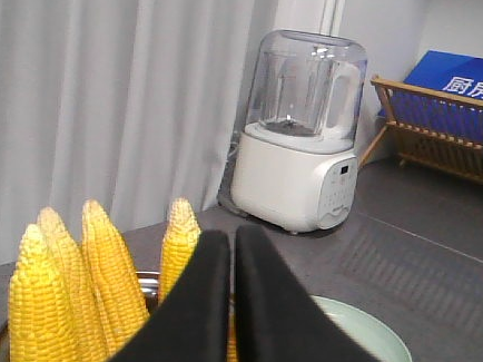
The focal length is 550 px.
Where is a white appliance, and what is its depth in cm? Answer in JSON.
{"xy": [295, 164], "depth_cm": 97.8}
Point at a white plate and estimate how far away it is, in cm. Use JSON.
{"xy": [365, 329], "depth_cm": 71.6}
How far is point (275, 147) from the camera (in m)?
0.997
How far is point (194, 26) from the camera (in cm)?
92.0
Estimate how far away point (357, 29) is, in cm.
131.7
